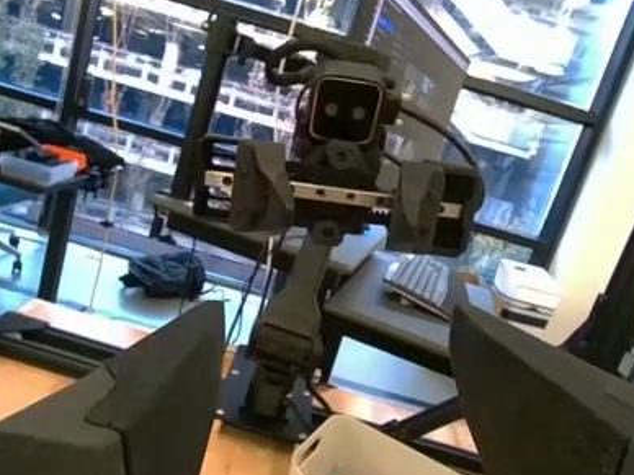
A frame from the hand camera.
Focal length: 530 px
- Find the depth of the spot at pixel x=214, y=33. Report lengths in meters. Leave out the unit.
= 1.067
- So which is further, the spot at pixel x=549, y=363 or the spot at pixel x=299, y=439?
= spot at pixel x=299, y=439
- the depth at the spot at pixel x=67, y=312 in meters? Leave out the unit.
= 0.787
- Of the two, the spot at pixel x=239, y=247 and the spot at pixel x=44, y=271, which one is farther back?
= spot at pixel x=44, y=271
